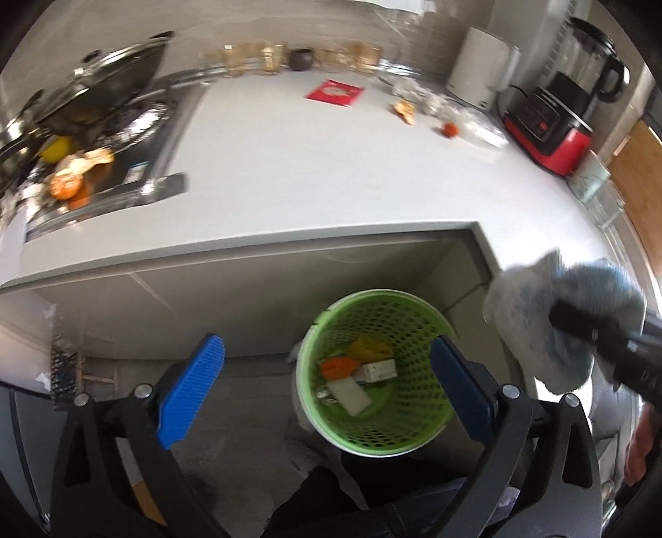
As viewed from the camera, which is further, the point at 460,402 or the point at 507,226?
the point at 507,226

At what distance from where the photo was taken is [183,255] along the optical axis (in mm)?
283

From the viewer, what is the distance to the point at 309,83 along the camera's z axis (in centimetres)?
46.8

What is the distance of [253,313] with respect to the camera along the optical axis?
0.493m

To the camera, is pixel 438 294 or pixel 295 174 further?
pixel 438 294

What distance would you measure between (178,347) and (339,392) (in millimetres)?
530

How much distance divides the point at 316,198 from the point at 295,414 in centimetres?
94.2

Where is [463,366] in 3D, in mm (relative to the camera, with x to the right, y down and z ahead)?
(51, 36, 80)

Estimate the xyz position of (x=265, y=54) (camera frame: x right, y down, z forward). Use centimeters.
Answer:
(-14.7, -51.9, 43.7)

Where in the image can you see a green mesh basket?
(397, 433)

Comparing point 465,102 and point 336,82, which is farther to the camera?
point 465,102

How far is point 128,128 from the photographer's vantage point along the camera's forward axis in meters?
0.319

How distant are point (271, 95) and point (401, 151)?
0.964 ft

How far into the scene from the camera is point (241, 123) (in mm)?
364

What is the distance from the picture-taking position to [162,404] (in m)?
0.059

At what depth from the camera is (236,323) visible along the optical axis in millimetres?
532

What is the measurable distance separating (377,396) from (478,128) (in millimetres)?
639

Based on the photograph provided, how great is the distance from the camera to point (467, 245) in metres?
0.336
